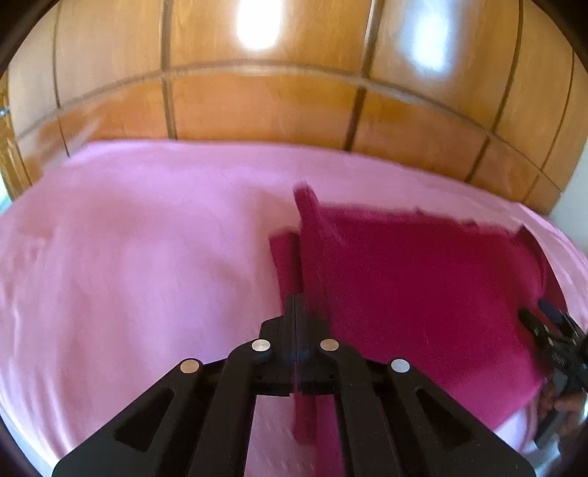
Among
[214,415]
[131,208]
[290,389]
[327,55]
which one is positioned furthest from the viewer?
[327,55]

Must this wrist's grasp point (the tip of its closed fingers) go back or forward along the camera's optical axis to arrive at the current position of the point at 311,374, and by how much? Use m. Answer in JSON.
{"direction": "back", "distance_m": 0.062}

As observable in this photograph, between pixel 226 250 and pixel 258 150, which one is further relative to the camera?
pixel 258 150

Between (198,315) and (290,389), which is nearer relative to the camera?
(290,389)

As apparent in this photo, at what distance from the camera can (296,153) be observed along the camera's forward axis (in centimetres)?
38.1

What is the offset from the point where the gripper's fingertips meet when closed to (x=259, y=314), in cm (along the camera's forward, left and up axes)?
(4.5, 2.8, -2.1)

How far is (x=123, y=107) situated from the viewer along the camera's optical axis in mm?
327

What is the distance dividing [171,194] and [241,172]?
4.22 inches

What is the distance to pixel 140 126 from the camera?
36.8cm

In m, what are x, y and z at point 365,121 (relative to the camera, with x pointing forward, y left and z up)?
(0.407, -0.147, 0.258)

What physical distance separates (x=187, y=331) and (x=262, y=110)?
1.325 feet

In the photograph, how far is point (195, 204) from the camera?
255 mm

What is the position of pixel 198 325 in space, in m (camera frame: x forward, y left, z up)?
(0.161, 0.076, -0.063)

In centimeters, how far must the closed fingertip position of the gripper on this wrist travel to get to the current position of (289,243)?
7.6

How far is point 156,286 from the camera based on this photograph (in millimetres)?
176

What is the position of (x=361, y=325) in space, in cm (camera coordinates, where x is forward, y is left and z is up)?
(13.5, -4.3, -5.1)

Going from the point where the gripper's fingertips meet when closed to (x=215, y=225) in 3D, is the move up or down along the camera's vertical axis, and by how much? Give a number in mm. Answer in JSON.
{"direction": "up", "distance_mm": 57}

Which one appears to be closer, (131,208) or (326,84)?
(131,208)

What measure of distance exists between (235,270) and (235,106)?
0.348 m

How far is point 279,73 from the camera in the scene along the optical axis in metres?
0.333

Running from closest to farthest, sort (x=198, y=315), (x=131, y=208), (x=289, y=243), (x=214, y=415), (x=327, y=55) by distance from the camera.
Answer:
(x=214, y=415) < (x=198, y=315) < (x=289, y=243) < (x=131, y=208) < (x=327, y=55)

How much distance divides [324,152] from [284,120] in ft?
0.345

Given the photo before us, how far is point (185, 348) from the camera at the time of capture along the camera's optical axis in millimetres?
147

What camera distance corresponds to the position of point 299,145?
44.0 cm

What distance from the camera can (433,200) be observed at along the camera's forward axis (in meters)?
0.342

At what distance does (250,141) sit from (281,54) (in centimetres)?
19.3

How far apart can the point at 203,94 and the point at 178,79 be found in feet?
0.223
